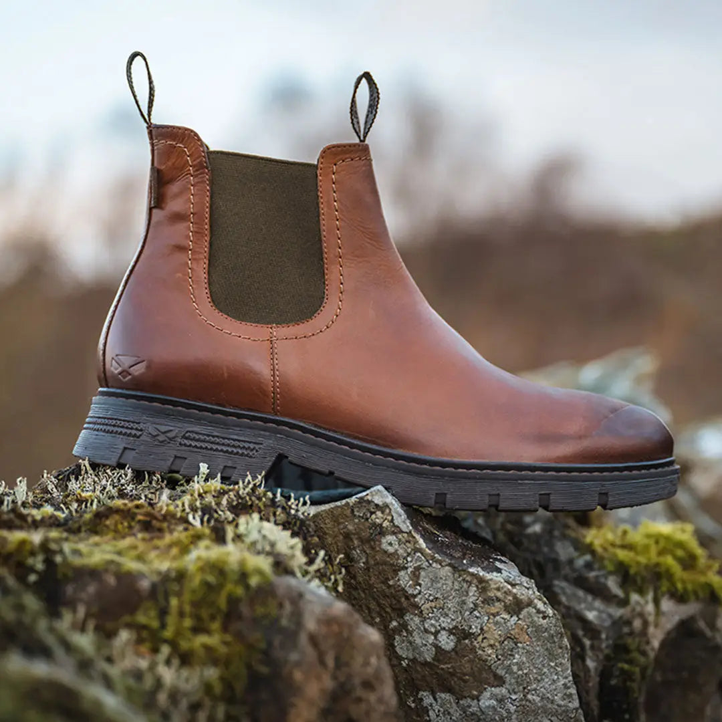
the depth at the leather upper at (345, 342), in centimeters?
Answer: 59.5cm
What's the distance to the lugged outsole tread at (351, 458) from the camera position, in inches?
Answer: 23.2in
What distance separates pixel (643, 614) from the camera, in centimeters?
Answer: 65.7cm
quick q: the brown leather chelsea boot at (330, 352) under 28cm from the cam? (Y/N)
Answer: N
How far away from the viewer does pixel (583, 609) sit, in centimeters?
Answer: 63.7cm
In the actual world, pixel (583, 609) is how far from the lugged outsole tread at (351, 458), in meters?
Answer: 0.158m
